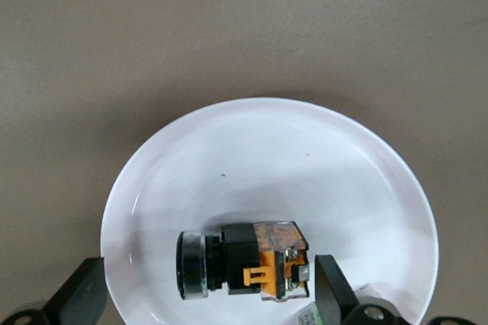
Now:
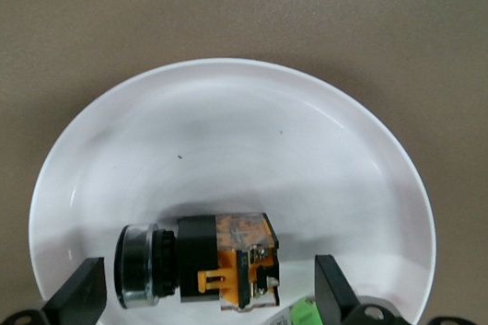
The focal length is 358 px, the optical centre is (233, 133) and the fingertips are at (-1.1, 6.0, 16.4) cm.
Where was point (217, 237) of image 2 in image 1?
[258, 241]
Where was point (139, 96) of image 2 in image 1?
[190, 126]
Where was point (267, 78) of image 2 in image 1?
[296, 112]
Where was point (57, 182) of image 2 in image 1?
[123, 196]
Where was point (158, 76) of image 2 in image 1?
[208, 111]
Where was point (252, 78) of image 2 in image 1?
[284, 112]
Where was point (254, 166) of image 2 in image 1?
[285, 182]
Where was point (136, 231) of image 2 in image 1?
[191, 236]
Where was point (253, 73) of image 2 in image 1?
[285, 108]
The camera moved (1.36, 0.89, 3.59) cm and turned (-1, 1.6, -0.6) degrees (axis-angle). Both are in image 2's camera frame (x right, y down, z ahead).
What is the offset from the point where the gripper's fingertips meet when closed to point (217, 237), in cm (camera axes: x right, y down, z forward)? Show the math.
In image 1: (258, 241)
Lens distortion: small
Corrected for the turn = (258, 241) rotated by (1, -1.6, 0.6) degrees = (247, 234)
Shift in x = 247 - 217 = 30 px
Pixels from centre = 247 - 233 = 14 px
Depth = (focal length * move right - pixels from centre * move ahead) / shift = (358 * 1.36 - 14 * 3.59) / 30 = (486.88 - 50.26) / 30 = 436.62 / 30 = 14.6 cm
Right of the camera = (x - centre x) * depth / focal length = (217 - 233) * 14.6 / 358 = -0.7 cm
Down from the camera = (y - centre y) * depth / focal length = (237 - 133) * 14.6 / 358 = 4.2 cm
From the fingertips = (right, down, depth) - fingertips = (-0.7, 4.2, 14.6) - (-1.1, 6.0, 16.4) = (0.4, -1.8, -1.8) cm
Would closing now pinch that exact spot? no
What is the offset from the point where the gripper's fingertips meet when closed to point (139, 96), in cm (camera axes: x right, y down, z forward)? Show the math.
In image 1: (190, 126)
Lens distortion: small
Corrected for the turn = (190, 126) rotated by (1, -1.6, 0.6) degrees = (180, 119)
Shift in x = 180 - 139 = 41 px
Pixels from centre = 180 - 233 = -53 px
Depth = (focal length * move right - pixels from centre * move ahead) / shift = (358 * 1.36 - (-53) * 3.59) / 41 = (486.88 - (-190.27)) / 41 = 677.15 / 41 = 16.5 cm
Right of the camera = (x - centre x) * depth / focal length = (139 - 233) * 16.5 / 358 = -4.3 cm
Down from the camera = (y - centre y) * depth / focal length = (96 - 133) * 16.5 / 358 = -1.7 cm
From the fingertips = (right, down, depth) - fingertips = (-4.3, -1.7, 16.5) - (-1.1, 6.0, 16.4) = (-3.2, -7.7, 0.1) cm
Would closing now pinch that exact spot? no
